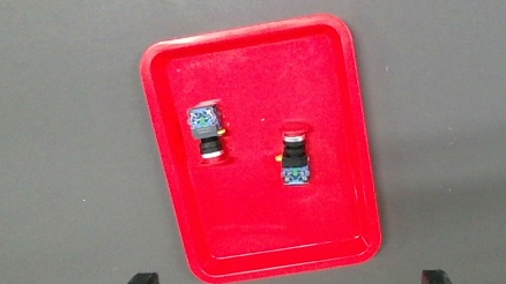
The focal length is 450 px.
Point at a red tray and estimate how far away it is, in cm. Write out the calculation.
Location: (250, 225)
Edges: (242, 28), (283, 273)
Apparent size = √((283 - 242)² + (273 - 28)²) = 248 px
Physical size ≈ 33.1 cm
Depth = focal length · physical size / apparent size = 450 · 33.1 / 248 = 60.1 cm
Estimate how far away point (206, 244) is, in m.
0.630
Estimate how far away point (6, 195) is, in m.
0.615
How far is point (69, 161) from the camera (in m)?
0.605
